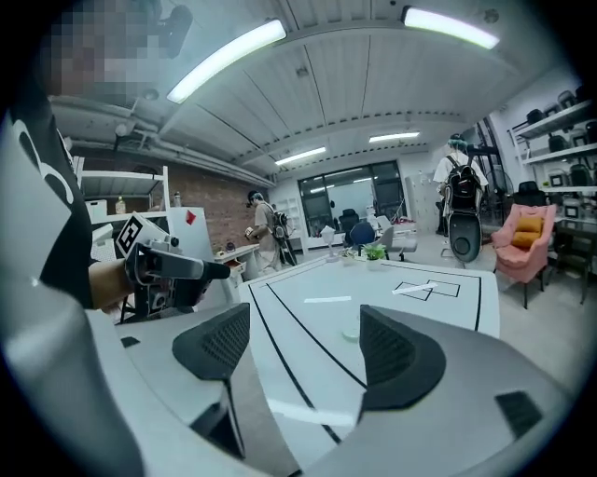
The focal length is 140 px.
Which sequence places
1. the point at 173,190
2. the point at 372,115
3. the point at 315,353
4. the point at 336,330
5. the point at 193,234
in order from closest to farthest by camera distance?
1. the point at 315,353
2. the point at 336,330
3. the point at 193,234
4. the point at 173,190
5. the point at 372,115

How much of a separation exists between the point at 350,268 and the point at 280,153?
12.265 ft

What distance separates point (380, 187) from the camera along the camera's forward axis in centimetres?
434.3

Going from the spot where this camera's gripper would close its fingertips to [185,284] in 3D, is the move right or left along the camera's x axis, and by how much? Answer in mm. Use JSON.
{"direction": "left", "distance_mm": 184}

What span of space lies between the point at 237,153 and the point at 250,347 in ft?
12.207

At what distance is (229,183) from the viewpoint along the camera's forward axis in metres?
3.210

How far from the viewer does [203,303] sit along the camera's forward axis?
5.058 feet

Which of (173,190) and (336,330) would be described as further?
(173,190)

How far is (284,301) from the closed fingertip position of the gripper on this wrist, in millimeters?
367

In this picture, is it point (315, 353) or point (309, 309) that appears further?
point (309, 309)

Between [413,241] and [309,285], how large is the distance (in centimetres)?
202.5

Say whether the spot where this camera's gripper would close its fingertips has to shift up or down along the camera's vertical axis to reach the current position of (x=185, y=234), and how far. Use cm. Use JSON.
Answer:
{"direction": "up", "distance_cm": 8.9}

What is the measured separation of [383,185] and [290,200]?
10.889 ft

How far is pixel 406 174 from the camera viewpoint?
3748 millimetres

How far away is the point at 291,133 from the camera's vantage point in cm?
260.2

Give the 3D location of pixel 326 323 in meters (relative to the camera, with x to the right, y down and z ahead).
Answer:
(0.063, 0.203, 0.296)

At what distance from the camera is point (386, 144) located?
11.413ft

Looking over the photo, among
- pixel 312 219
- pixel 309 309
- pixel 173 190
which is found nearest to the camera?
pixel 309 309

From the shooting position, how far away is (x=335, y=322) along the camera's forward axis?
293 millimetres

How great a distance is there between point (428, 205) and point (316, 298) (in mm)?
4912

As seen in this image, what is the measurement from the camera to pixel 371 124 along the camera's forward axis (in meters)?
2.199

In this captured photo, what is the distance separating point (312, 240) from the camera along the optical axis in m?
5.107

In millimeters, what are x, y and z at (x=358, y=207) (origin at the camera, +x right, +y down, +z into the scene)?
(2015, -1032, 4577)

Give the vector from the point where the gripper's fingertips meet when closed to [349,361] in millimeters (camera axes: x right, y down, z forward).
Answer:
(91, 158, 79)

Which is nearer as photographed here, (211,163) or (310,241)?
(211,163)

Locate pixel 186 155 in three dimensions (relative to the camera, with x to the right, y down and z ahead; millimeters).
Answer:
(-1895, -1368, 1754)

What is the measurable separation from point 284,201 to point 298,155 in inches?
82.71
